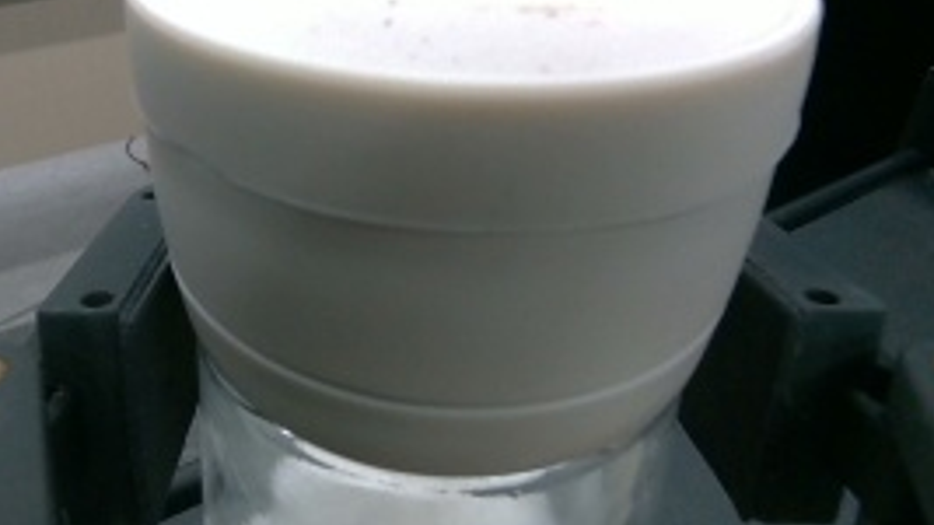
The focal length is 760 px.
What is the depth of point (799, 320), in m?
0.072
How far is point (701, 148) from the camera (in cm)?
5.2
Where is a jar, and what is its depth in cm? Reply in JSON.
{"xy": [470, 183], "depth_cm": 5.0}
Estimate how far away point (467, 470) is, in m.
0.064
